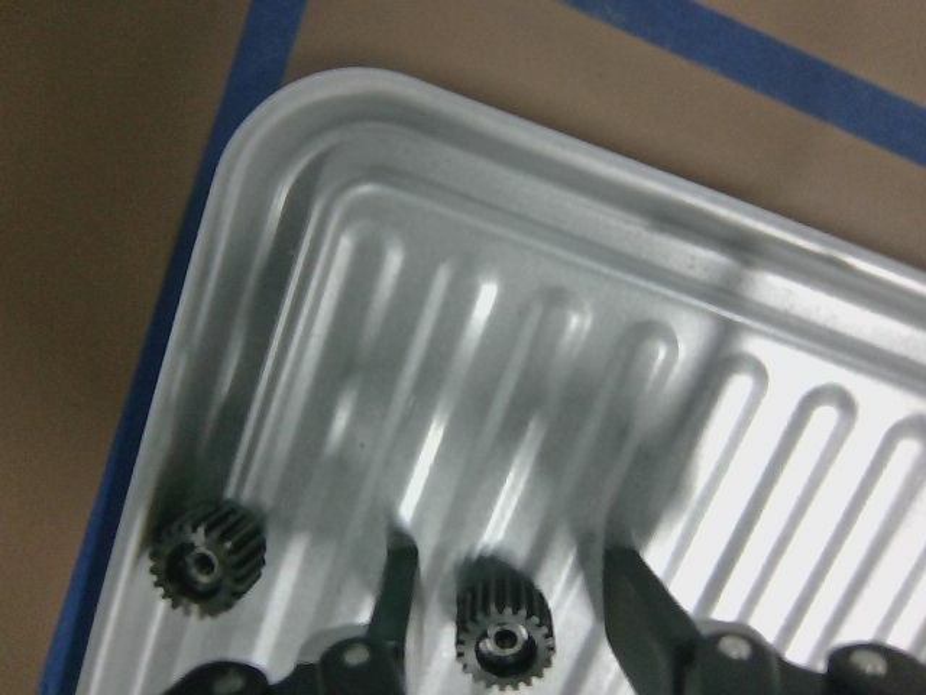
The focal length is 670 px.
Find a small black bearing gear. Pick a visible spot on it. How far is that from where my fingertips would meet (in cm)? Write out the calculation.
Where the fingertips would meet: at (515, 590), depth ≈ 16.0 cm
Small black bearing gear: at (207, 556), depth ≈ 13.9 cm
Forward = object depth − fingertip depth = 13.9 − 16.0 = -2.1 cm
Right of the fingertips ≈ -6.5 cm
Down from the fingertips ≈ -1.4 cm
Straight-line distance = √(forward² + right² + down²) = √((-2.1)² + (-6.5)² + (-1.4)²) = 7.0 cm
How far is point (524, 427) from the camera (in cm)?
14.3
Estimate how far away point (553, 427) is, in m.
0.142
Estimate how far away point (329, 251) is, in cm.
13.5
